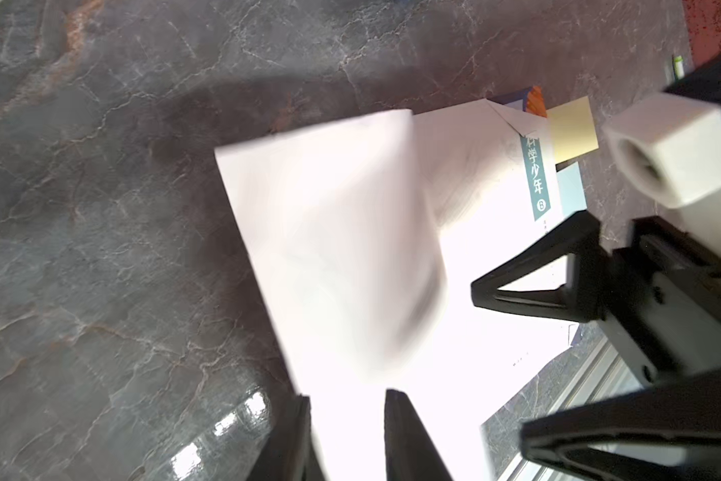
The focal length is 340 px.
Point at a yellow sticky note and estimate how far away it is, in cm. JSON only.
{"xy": [570, 119], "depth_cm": 35.1}
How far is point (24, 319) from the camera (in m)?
0.16
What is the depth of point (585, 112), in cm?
35.0
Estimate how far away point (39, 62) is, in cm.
16.7
